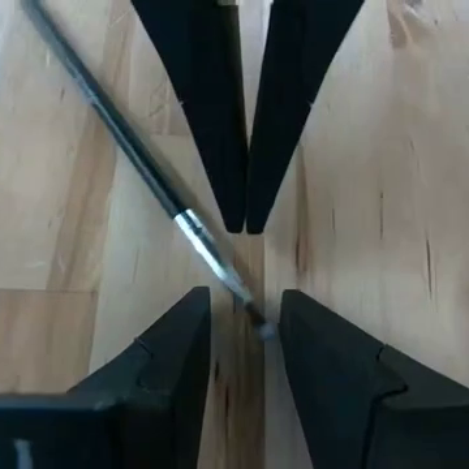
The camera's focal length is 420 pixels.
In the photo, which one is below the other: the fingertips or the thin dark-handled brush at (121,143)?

In the photo, the fingertips are below the thin dark-handled brush at (121,143).

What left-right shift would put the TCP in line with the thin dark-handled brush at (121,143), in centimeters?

3.8 cm to the left to line up with the thin dark-handled brush at (121,143).

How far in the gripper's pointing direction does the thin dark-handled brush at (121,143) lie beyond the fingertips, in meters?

Around 0.032 m to go.

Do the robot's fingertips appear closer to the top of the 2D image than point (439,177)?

No.

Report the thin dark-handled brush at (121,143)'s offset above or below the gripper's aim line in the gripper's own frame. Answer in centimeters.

The up/down move of the end effector in its own frame that lines it up with the thin dark-handled brush at (121,143) is 3.9 cm up.

